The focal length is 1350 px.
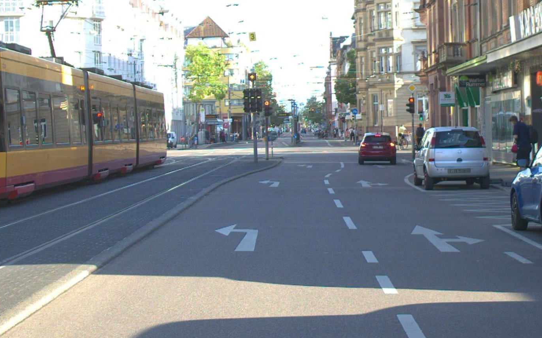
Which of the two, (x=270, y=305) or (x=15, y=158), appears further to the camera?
(x=15, y=158)

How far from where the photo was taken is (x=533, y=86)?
148 feet

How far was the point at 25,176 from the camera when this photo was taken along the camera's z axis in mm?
27573

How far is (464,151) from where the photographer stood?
34492 mm

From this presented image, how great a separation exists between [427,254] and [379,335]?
6920mm

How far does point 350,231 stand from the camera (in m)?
21.7

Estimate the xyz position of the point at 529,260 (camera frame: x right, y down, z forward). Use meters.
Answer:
(3.27, 1.15, 16.98)

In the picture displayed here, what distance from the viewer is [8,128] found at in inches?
1042

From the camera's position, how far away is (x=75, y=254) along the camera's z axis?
17.6 m

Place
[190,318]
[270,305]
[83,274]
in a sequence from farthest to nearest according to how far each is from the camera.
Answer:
[83,274]
[270,305]
[190,318]

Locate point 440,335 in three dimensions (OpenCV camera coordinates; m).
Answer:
(1.36, 1.33, 10.81)

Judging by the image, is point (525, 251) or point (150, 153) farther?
point (150, 153)

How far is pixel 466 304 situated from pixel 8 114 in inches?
624

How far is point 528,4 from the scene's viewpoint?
4609 centimetres

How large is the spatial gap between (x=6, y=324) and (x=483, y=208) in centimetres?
1797

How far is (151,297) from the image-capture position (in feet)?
43.8

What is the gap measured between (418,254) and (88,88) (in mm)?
19730

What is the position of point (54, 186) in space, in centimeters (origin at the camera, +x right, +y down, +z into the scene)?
(-489, 38, 3060)

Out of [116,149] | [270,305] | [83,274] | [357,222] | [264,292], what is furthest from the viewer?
[116,149]

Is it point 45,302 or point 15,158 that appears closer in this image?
point 45,302

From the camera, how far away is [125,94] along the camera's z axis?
43341 mm

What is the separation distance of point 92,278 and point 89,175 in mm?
21058

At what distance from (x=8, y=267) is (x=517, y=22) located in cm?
3478
